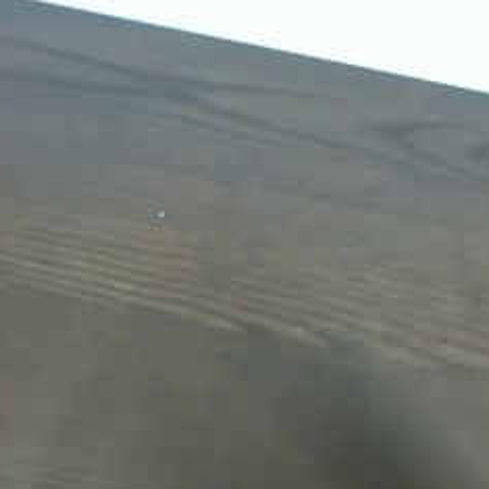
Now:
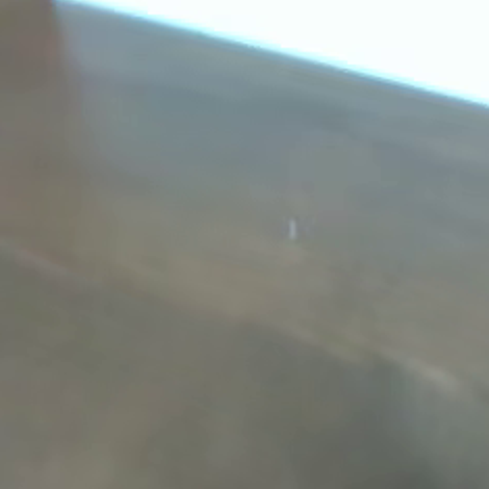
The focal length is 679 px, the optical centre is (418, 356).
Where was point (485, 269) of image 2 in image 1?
[335, 232]
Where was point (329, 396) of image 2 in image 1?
[212, 363]
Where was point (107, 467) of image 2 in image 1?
[36, 446]
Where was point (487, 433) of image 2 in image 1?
[342, 377]
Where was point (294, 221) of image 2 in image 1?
[162, 204]
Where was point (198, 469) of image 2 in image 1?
[112, 437]
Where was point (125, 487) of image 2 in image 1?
[55, 460]
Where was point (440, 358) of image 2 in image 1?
[300, 318]
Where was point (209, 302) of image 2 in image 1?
[97, 292]
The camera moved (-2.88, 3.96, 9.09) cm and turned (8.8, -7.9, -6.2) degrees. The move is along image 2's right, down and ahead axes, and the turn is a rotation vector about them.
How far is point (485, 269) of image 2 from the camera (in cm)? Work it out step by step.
Match in image 1: (335, 232)
Lens distortion: small
Corrected for the turn = (335, 232) rotated by (-8.8, 7.9, 6.2) degrees = (438, 335)
Parallax in y = 335 - 269 = 66 px
Pixels from centre = 335 - 356 = -21 px
Depth = (focal length * move down - pixels from centre * move ahead) / parallax = (679 * 3.96 - (-21) * 9.09) / 66 = (2688.84 - (-190.89)) / 66 = 2879.73 / 66 = 43.6 cm
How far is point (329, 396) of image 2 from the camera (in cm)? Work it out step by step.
Match in image 1: (212, 363)
Lens distortion: small
Corrected for the turn = (212, 363) rotated by (-8.8, 7.9, 6.2) degrees = (304, 449)
Parallax in y = 449 - 396 = 53 px
Pixels from centre = 449 - 356 = 93 px
Depth = (focal length * move down - pixels from centre * move ahead) / parallax = (679 * 3.96 - 93 * 9.09) / 53 = (2688.84 - 845.37) / 53 = 1843.47 / 53 = 34.8 cm
